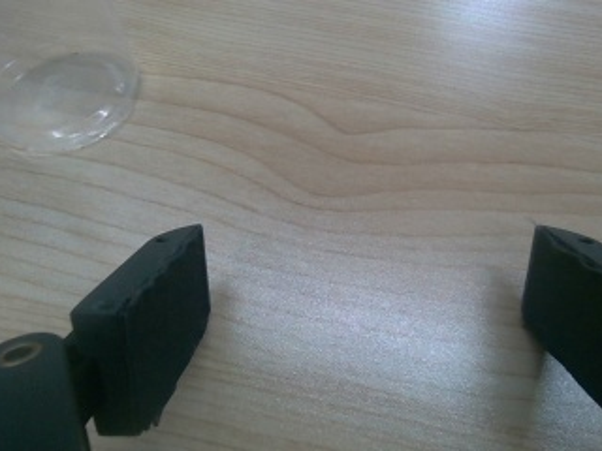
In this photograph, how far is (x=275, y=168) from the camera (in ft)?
0.41

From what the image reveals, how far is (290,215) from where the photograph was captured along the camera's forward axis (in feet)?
0.39

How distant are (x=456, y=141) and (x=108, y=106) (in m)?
0.11

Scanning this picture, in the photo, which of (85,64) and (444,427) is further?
(85,64)

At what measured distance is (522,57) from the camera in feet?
0.47

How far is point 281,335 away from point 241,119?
0.07 meters

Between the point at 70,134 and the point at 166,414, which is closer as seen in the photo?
the point at 166,414

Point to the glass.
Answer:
[59,85]

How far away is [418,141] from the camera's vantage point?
5.04 inches

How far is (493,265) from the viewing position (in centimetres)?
10.8

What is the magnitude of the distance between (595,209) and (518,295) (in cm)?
3.8

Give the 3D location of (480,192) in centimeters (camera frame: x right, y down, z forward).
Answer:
(5.4, -1.0, 11.8)

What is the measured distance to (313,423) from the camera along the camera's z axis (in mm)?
93

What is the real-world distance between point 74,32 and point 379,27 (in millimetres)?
102

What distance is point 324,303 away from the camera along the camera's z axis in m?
0.11

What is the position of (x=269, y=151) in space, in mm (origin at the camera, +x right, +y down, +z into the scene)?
(-9, -23, 129)

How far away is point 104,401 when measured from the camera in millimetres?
66
